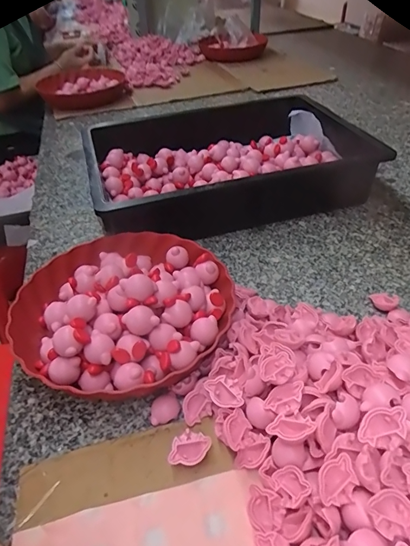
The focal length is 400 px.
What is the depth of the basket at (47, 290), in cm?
45.7
